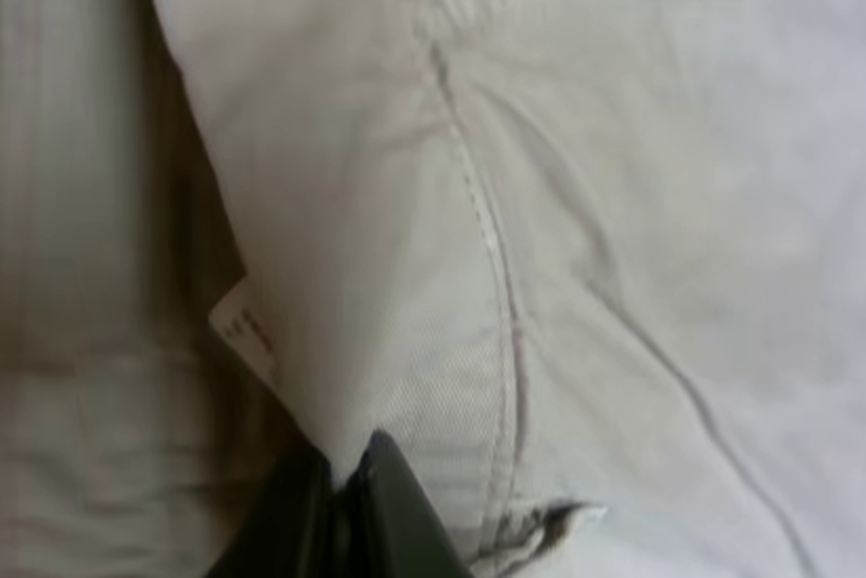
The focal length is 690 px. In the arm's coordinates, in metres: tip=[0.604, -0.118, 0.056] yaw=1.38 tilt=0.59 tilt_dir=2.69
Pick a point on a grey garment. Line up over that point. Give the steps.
Grey garment: at (125, 425)
Where the gripper would land: (302, 409)
Offset right in the picture: about -0.036 m
Offset up in the picture: about -0.004 m
Picture right, in the arm's axes = (cos(yaw), sin(yaw)) = (cos(1.38), sin(1.38)) = (0.190, 0.982)
Picture up, in the arm's axes = (-sin(yaw), cos(yaw)) = (-0.982, 0.190)
Move = offset right * picture right + offset up * picture up = -0.036 * (0.190, 0.982) + (-0.004) * (-0.982, 0.190) = (-0.003, -0.036) m
Target = tip + move = (0.604, -0.118) + (-0.003, -0.036) = (0.601, -0.154) m
Distance to move = sqrt((-0.003)^2 + (-0.036)^2) = 0.036 m
Lined up before the move (within 0.02 m)? 0.036 >= 0.02, so no
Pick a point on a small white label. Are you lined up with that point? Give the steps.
Small white label: at (232, 319)
Where the gripper would land: (302, 409)
Offset right in the picture: about -0.015 m
Offset up in the picture: about 0.018 m
Picture right, in the arm's axes = (cos(yaw), sin(yaw)) = (cos(1.38), sin(1.38)) = (0.190, 0.982)
Picture up, in the arm's axes = (-sin(yaw), cos(yaw)) = (-0.982, 0.190)
Move = offset right * picture right + offset up * picture up = -0.015 * (0.190, 0.982) + 0.018 * (-0.982, 0.190) = (-0.021, -0.011) m
Target = tip + move = (0.604, -0.118) + (-0.021, -0.011) = (0.583, -0.129) m
Distance to move = sqrt((-0.021)^2 + (-0.011)^2) = 0.024 m
Lined up (within 0.02 m)? 0.024 >= 0.02, so no
